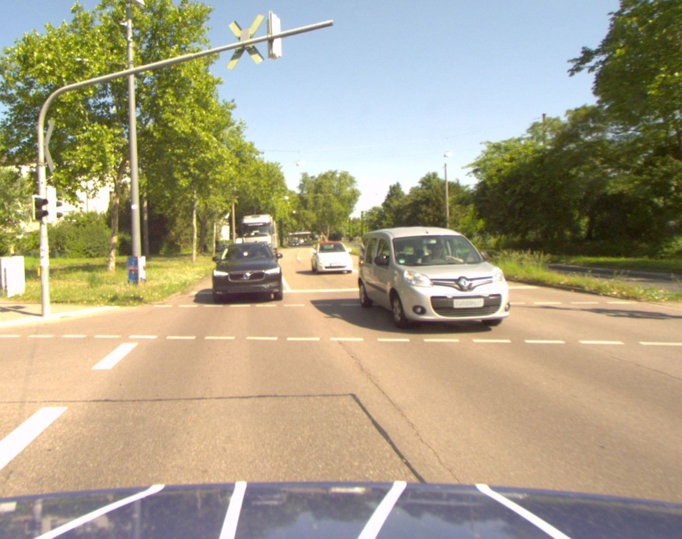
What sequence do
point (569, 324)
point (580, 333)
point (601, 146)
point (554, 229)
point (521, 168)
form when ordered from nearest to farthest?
point (580, 333) → point (569, 324) → point (601, 146) → point (521, 168) → point (554, 229)

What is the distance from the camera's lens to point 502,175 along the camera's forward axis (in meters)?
33.7

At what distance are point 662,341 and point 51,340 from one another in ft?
33.6

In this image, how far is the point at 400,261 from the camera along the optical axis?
38.7ft

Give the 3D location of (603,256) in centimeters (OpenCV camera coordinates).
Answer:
(1474, -84, 3164)

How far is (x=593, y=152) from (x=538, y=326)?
23.1m

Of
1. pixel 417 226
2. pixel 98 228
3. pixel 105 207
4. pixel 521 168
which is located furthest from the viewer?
pixel 417 226

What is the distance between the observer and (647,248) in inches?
1174

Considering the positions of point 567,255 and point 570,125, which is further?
point 567,255

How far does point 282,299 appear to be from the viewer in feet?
45.2

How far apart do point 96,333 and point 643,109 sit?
21235 millimetres

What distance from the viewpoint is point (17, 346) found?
7583mm

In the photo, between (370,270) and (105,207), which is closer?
(370,270)

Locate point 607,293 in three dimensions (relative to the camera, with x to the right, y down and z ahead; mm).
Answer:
(5999, 538, 12788)

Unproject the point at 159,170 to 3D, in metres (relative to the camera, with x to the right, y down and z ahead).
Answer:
(-10.98, -5.90, 26.35)

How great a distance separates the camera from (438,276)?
888cm

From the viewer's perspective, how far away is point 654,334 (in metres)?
8.82

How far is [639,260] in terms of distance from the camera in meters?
24.1

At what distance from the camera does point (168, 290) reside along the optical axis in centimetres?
1505

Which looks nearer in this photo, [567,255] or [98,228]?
[567,255]

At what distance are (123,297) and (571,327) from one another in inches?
446

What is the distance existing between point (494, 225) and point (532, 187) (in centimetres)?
712

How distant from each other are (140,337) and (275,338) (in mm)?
2592
